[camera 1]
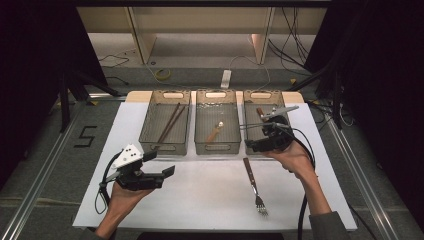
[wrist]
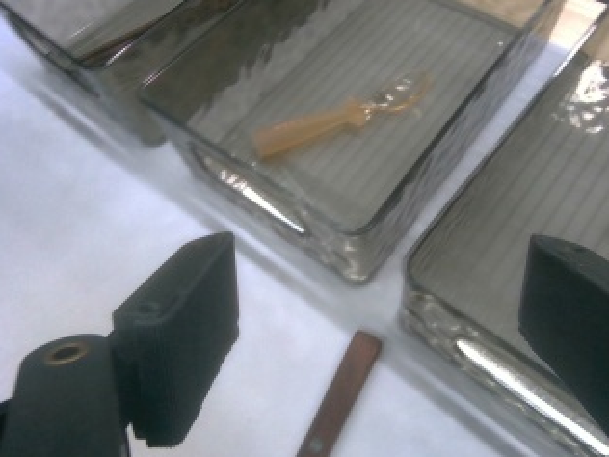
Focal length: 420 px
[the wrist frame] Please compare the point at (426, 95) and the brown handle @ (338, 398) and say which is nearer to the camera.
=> The brown handle @ (338, 398)
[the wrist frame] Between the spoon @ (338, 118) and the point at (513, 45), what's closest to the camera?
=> The point at (513, 45)
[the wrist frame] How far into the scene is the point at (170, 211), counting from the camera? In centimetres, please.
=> 29.0 centimetres
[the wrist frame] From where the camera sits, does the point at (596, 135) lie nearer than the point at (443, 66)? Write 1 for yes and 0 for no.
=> 1
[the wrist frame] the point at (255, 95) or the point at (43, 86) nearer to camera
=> The point at (255, 95)
